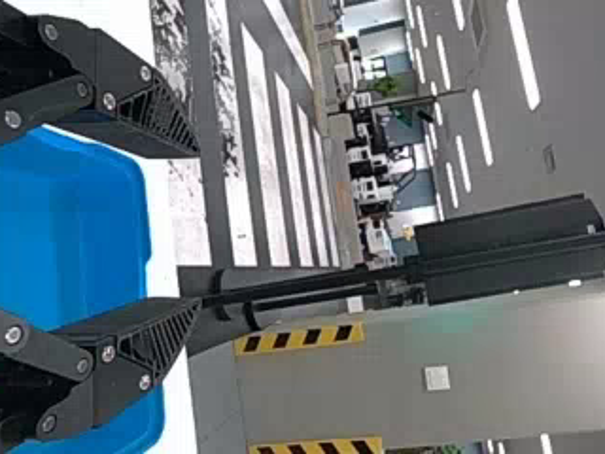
How much distance separates the camera from pixel (386, 394)? Give it in meters. A rough figure will do. Return JSON.
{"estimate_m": 2.3}
I want to know how far pixel (458, 29) is from the camera. Give it in meters. A rough figure will do. Return JSON.
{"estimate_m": 7.0}
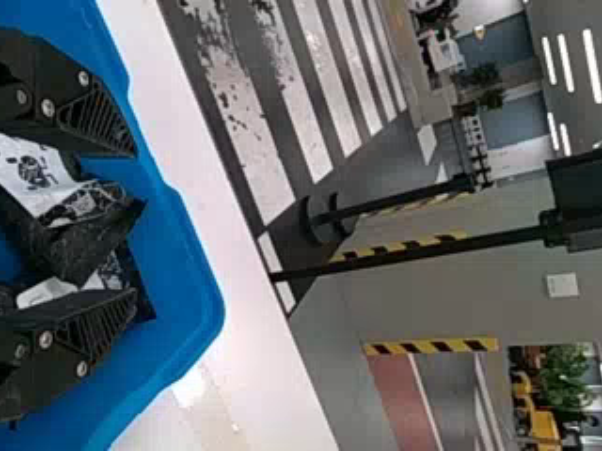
How much distance separates the camera from pixel (226, 62)? Give it in meters. A rough figure will do. Return JSON.
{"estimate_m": 2.0}
I want to know how far pixel (224, 44) is from the camera. Give it in meters. A rough figure will do. Return JSON.
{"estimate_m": 2.0}
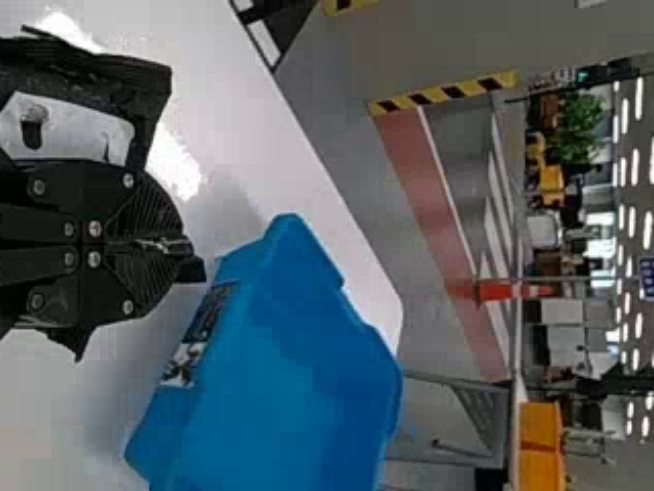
How much distance separates the camera from pixel (599, 203)? Give it in meters. A rough figure will do. Return JSON.
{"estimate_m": 9.3}
I want to know how far pixel (375, 39) is from the camera. Give it in meters. A rough figure will do. Return JSON.
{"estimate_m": 2.3}
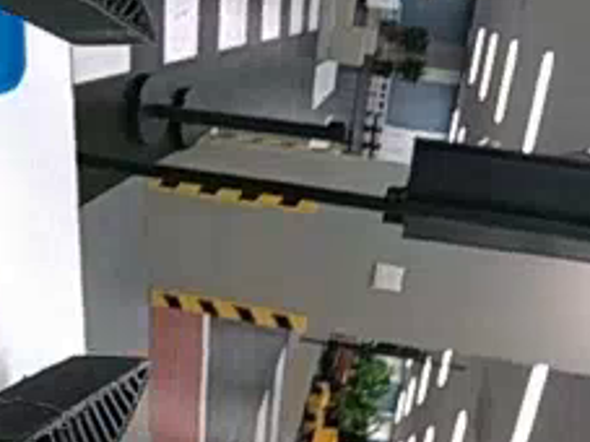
How much distance separates the camera from pixel (448, 305)? Give it in meters. A rough figure will do. Return JSON.
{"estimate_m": 2.6}
I want to know how far pixel (510, 323) is from the camera. Give it in meters. A rough figure will do. Return JSON.
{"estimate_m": 2.6}
